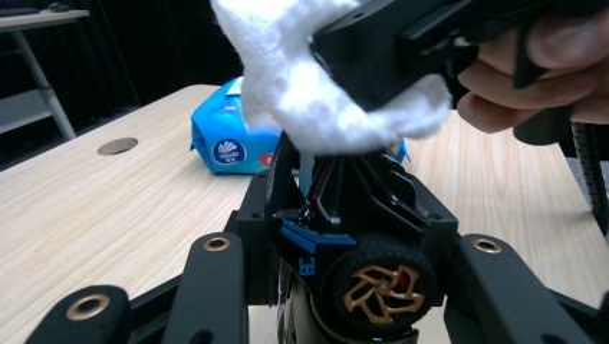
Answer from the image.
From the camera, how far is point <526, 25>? Maybe 8.9 cm.
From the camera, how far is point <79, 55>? Maybe 181.6 cm.
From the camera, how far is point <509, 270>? Maybe 6.1 cm.
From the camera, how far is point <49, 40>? Maybe 173.8 cm.
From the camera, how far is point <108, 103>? Maybe 196.9 cm.
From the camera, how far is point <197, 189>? Maybe 31.7 cm.
